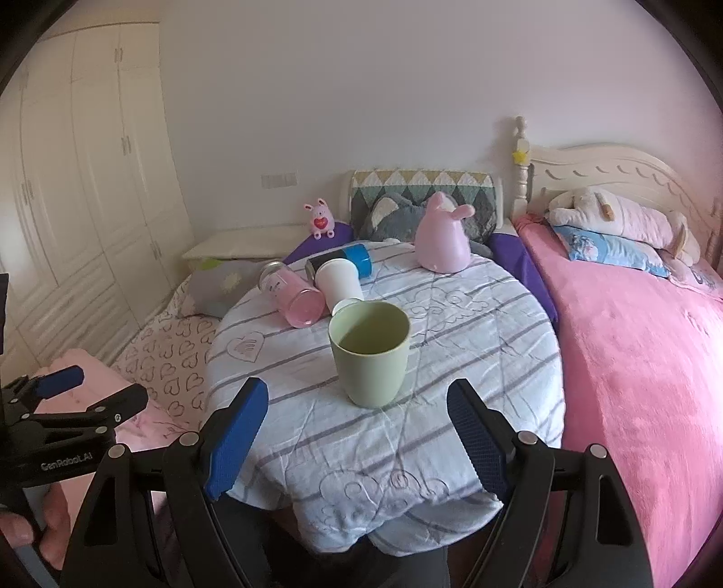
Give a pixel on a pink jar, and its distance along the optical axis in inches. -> (293, 298), 15.6 inches
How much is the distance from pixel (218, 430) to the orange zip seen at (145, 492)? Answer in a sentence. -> No orange zip in view, so I can't say.
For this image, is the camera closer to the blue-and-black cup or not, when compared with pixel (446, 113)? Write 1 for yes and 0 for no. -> 1
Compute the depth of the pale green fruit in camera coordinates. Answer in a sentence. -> I can't see the pale green fruit here.
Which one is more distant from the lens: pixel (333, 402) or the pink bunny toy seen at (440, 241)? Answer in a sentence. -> Checking pixel (333, 402) against the pink bunny toy seen at (440, 241), the farther from the camera turns out to be the pink bunny toy seen at (440, 241).
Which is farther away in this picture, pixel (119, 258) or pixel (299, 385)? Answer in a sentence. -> Out of pixel (119, 258) and pixel (299, 385), the one further from the camera is pixel (119, 258).
